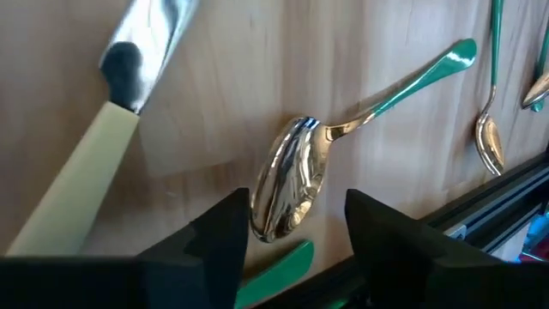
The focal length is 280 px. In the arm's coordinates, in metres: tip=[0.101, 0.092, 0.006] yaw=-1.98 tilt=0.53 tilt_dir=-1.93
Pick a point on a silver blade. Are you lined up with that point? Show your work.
Silver blade: pixel (149, 45)
Where the gripper would land: (292, 195)
Offset right in the picture: about -0.045 m
Offset up in the picture: about 0.056 m
Picture right, in the arm's axes = (cos(yaw), sin(yaw)) = (cos(-1.98), sin(-1.98)) = (-0.398, -0.917)
Picture up, in the arm's axes = (-sin(yaw), cos(yaw)) = (0.917, -0.398)
Move = offset right * picture right + offset up * picture up = -0.045 * (-0.398, -0.917) + 0.056 * (0.917, -0.398) = (0.069, 0.019) m
New position = tip + move = (0.101, 0.092) + (0.069, 0.019) = (0.170, 0.111) m
Distance to move = sqrt(0.069^2 + 0.019^2) = 0.072 m
Lined up (within 0.02 m)? 0.072 >= 0.02, so no
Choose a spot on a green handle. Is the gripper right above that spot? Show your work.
Green handle: pixel (426, 75)
Where the gripper would land: (292, 195)
Offset right in the picture: about 0.112 m
Offset up in the picture: about 0.043 m
Picture right, in the arm's axes = (cos(yaw), sin(yaw)) = (cos(-1.98), sin(-1.98)) = (-0.398, -0.917)
Picture up, in the arm's axes = (-sin(yaw), cos(yaw)) = (0.917, -0.398)
Move = offset right * picture right + offset up * picture up = 0.112 * (-0.398, -0.917) + 0.043 * (0.917, -0.398) = (-0.005, -0.120) m
New position = tip + move = (0.101, 0.092) + (-0.005, -0.120) = (0.096, -0.028) m
Distance to move = sqrt((-0.005)^2 + (-0.120)^2) = 0.120 m
Lined up (within 0.02 m)? 0.120 >= 0.02, so no
